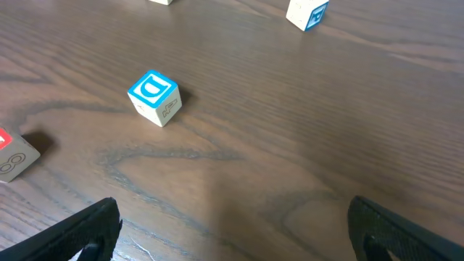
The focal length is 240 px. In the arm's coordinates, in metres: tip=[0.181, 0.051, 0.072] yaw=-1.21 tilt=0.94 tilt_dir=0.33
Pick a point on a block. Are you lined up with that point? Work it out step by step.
Block: at (154, 93)
Where the gripper would land if it went straight down: (225, 235)
Error right in the picture ≈ -0.059 m
Error up in the picture ≈ 0.099 m
Picture right, in the arm's axes = (cos(yaw), sin(yaw)) = (cos(-1.21), sin(-1.21)) = (0.353, -0.936)
Picture up, in the arm's axes = (-sin(yaw), cos(yaw)) = (0.936, 0.353)
Move = error right × picture right + error up × picture up = -0.059 × (0.353, -0.936) + 0.099 × (0.936, 0.353) = (0.072, 0.090) m
Goal = tip + move = (0.181, 0.051) + (0.072, 0.090) = (0.253, 0.141) m
Length of the move = √(0.072² + 0.090²) = 0.115 m
Lined up (within 0.02 m)? 0.115 ≥ 0.02, so no
